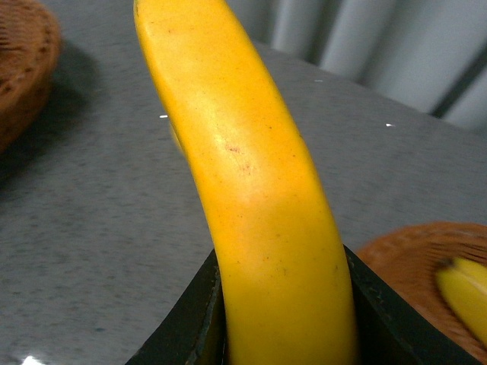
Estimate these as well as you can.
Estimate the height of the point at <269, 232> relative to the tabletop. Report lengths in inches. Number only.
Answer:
6.8
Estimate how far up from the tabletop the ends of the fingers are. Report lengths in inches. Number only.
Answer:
5.5
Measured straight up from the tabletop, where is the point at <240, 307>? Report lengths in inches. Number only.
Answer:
6.4
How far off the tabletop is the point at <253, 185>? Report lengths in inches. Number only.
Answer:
6.9
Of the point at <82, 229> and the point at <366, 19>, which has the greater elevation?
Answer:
point at <366, 19>
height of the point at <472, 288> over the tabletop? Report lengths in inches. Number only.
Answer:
1.7
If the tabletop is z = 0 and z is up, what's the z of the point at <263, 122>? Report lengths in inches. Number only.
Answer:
7.1
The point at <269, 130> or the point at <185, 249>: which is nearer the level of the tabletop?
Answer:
point at <185, 249>
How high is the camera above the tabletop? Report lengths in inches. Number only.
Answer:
9.2
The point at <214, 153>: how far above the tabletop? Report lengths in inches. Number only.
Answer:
6.9
